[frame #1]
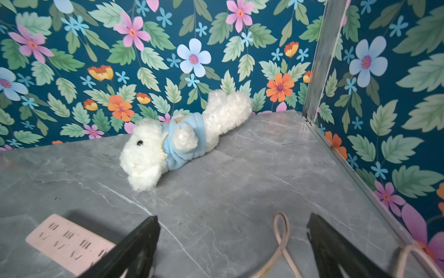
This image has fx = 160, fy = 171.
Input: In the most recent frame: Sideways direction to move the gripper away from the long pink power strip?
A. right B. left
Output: A.
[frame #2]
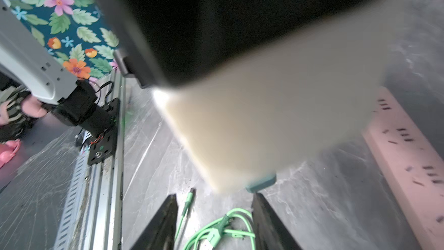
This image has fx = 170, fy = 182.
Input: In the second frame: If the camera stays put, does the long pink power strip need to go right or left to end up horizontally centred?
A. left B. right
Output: A.
